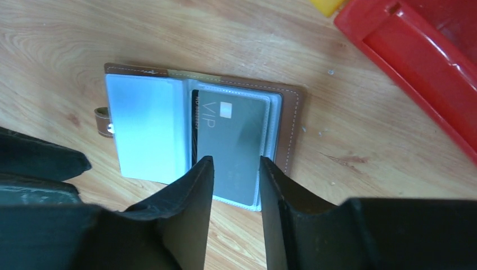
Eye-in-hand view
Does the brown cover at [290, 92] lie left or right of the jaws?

right

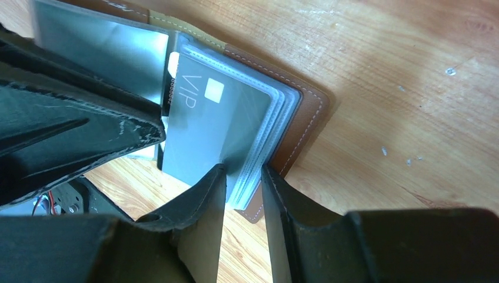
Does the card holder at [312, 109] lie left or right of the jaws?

right

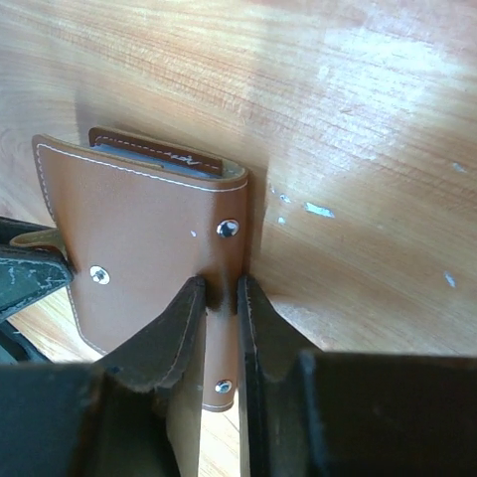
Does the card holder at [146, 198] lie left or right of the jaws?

left

